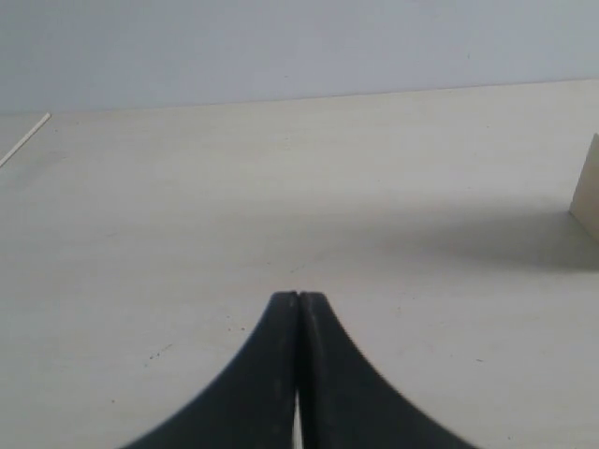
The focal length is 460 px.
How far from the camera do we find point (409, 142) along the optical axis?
0.539 m

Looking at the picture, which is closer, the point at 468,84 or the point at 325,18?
the point at 325,18

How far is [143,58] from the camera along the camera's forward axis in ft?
2.051

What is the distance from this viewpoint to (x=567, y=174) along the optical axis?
465 millimetres

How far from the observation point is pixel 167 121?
0.629 m

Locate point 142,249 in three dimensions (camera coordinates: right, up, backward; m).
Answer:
(-0.138, -0.041, -0.412)

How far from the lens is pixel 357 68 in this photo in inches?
25.11

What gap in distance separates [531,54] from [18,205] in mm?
655

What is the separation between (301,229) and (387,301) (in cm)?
11.0

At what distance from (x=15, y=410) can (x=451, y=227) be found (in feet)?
1.157

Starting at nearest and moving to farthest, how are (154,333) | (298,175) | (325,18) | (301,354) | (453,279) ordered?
(301,354) < (154,333) < (453,279) < (298,175) < (325,18)

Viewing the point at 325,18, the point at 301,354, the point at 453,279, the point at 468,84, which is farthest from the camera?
the point at 468,84

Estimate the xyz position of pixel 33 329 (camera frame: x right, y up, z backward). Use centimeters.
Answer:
(-19.6, -9.3, -34.5)

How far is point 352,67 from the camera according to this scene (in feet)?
2.089

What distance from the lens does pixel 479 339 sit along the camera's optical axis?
0.314m

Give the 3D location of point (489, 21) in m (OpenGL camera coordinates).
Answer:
(0.247, 0.235, -0.602)

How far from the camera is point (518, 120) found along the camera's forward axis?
56.6 centimetres

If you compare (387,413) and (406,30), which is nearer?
(387,413)

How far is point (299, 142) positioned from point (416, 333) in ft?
0.978

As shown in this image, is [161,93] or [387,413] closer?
[387,413]

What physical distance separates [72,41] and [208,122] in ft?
0.666

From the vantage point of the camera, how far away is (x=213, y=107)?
65.8 centimetres

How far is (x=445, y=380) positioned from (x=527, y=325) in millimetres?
77
